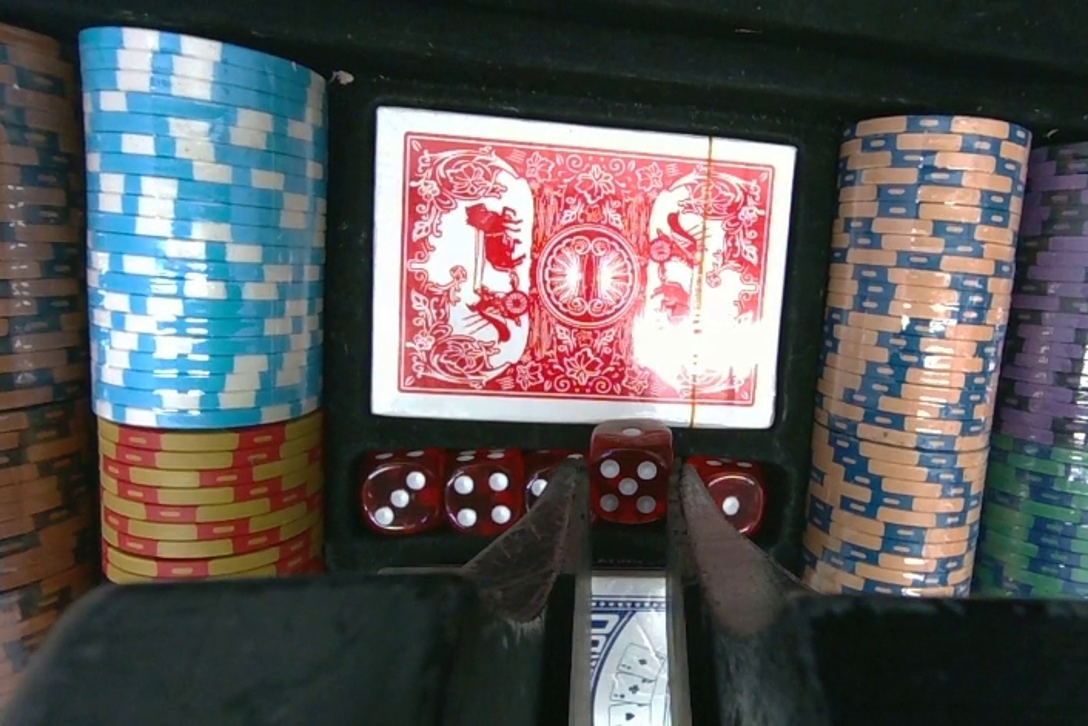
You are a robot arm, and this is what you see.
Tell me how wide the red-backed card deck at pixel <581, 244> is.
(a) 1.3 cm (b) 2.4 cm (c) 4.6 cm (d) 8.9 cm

d

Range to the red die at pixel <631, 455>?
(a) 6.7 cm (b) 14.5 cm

b

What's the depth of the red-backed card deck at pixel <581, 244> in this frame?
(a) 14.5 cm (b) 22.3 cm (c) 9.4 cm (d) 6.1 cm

a

